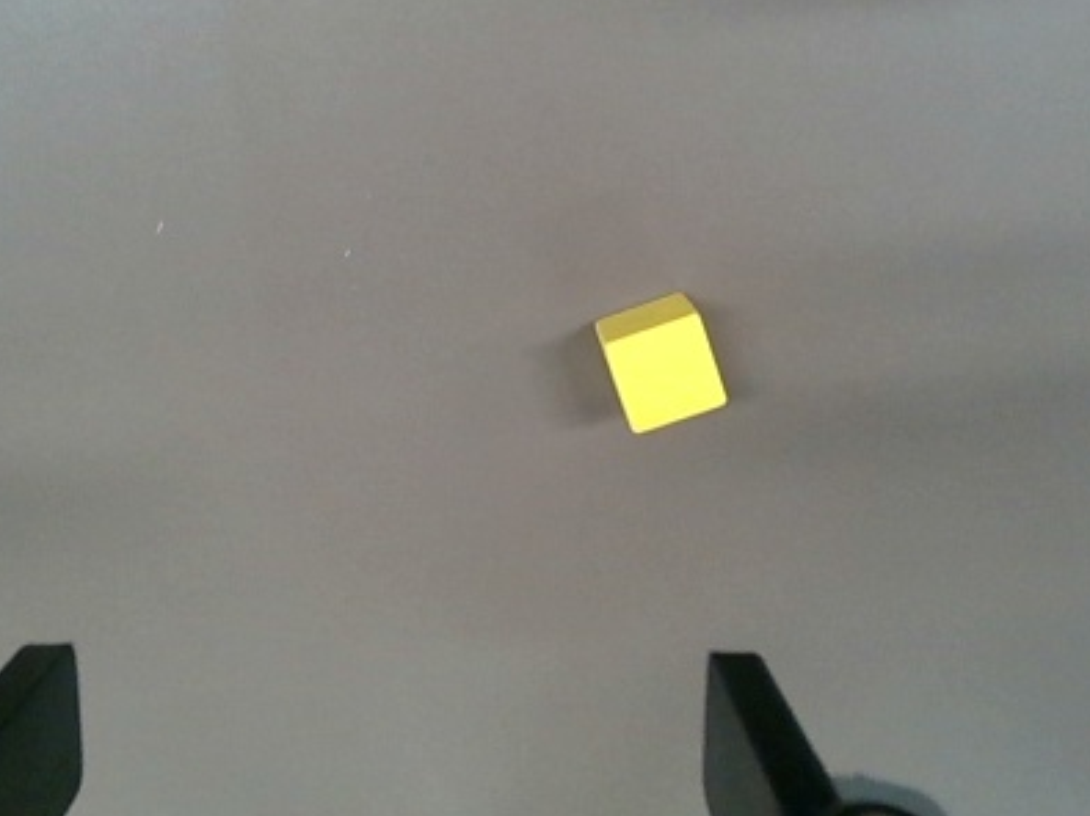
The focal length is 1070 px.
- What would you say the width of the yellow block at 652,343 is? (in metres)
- About 0.050 m across.
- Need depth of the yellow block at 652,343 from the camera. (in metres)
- I'd estimate 0.524 m.
